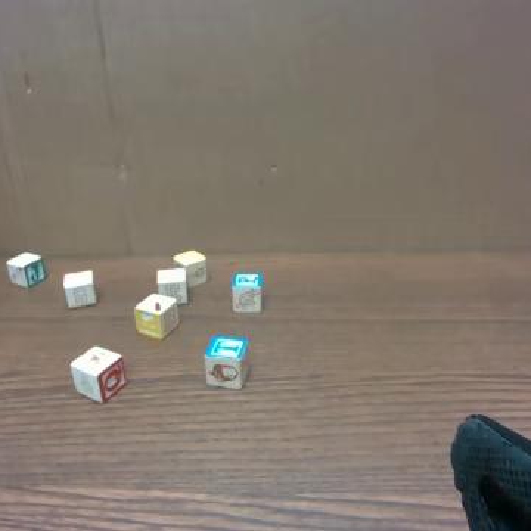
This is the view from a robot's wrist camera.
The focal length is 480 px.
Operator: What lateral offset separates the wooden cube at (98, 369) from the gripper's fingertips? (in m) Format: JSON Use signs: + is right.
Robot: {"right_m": -0.102}
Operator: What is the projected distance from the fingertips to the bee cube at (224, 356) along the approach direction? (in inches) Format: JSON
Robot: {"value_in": 9.7}
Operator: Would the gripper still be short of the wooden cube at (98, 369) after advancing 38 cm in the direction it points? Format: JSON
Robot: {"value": false}
